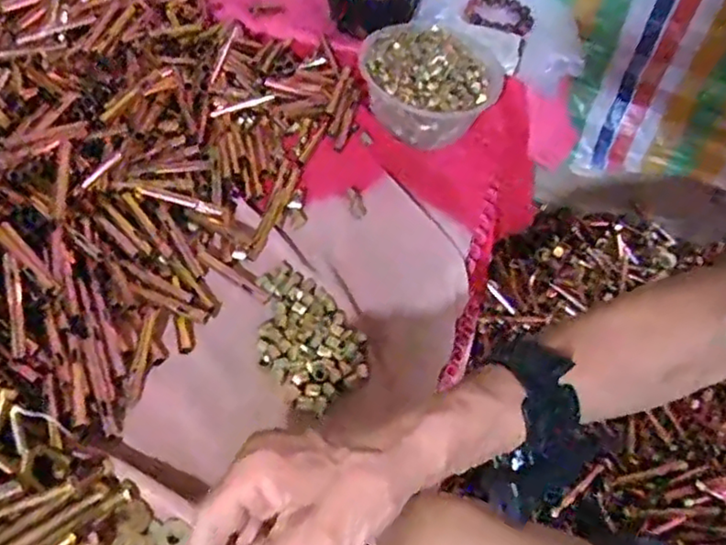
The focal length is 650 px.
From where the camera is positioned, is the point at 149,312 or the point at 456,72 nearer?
the point at 149,312

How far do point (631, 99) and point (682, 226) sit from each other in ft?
1.005

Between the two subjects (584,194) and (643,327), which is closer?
(643,327)

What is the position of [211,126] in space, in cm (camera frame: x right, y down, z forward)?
(-17.0, -16.4, 71.9)

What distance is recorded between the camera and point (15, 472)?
466 mm

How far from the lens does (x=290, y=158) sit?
2.441 ft

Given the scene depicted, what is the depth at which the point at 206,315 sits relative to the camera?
0.581 metres

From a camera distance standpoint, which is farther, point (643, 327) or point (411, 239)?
point (411, 239)

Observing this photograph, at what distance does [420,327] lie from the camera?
64.1 centimetres

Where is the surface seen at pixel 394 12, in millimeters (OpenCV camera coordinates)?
(41, -335, 826)

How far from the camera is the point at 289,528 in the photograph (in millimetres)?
335

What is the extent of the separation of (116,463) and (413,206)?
0.377 metres

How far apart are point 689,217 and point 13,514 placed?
3.766 feet

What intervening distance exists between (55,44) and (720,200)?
1061 mm

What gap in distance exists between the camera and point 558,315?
107.3cm

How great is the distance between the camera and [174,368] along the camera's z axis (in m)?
0.558

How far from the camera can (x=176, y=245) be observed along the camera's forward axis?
2.066 ft

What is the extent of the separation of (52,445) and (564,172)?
3.087 ft

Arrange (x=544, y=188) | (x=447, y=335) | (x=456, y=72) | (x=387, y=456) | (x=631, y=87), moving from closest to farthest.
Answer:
(x=387, y=456) → (x=447, y=335) → (x=456, y=72) → (x=631, y=87) → (x=544, y=188)

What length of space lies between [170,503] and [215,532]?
0.516 feet

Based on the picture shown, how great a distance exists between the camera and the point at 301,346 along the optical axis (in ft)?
1.879

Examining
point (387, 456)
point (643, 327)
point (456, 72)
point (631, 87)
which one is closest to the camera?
point (387, 456)

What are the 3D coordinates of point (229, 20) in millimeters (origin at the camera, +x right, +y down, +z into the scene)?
(-180, -339, 861)
